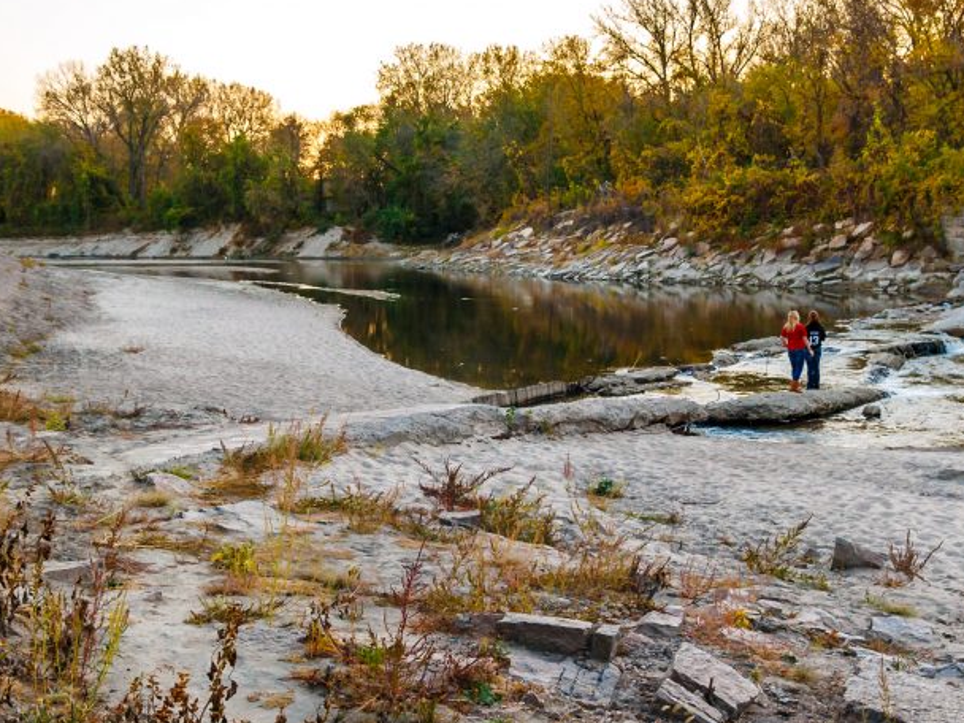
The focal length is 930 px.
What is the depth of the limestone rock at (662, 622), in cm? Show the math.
Edge pixels: (635, 623), (683, 623)
Physical size ≈ 29.3 cm
Size in pixels = 683 - 635 = 48 px
Distance from the camera = focal length · physical size / size in pixels = 930 · 29.3 / 48 = 567.7 cm
